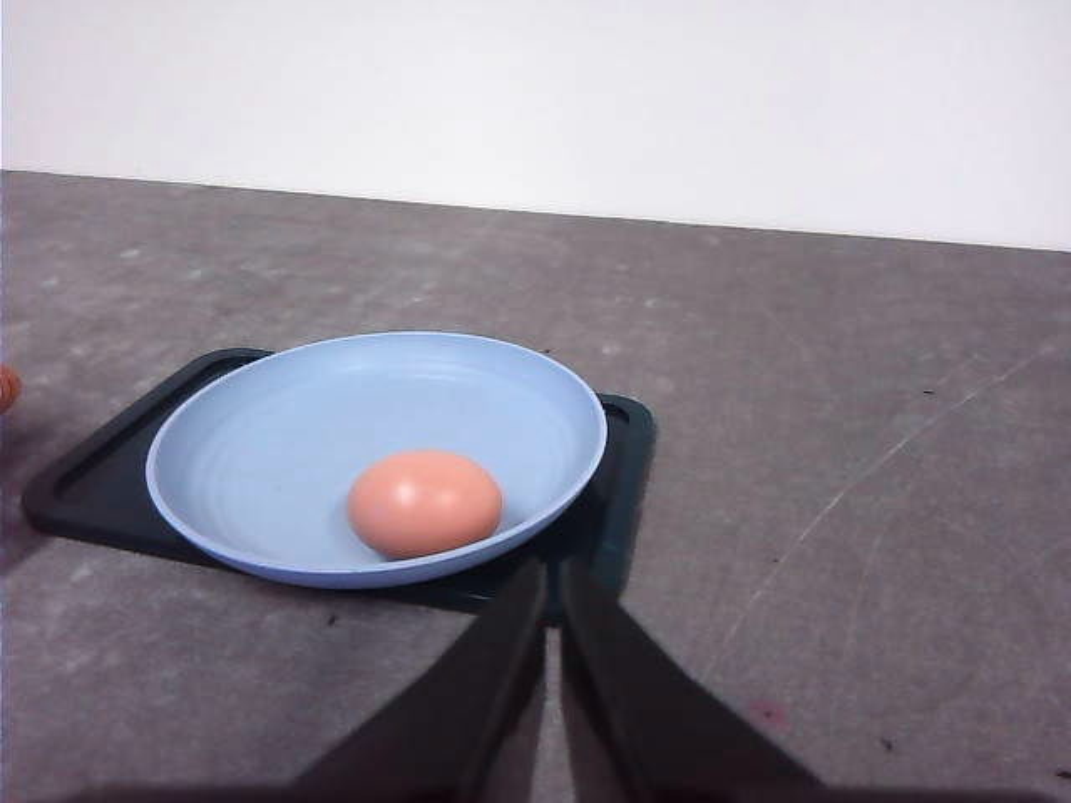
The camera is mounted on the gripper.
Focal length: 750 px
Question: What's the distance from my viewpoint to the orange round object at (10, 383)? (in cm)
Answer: 31.6 centimeters

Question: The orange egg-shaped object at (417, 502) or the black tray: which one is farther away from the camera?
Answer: the black tray

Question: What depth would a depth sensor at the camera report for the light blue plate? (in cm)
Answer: 35.0 centimeters

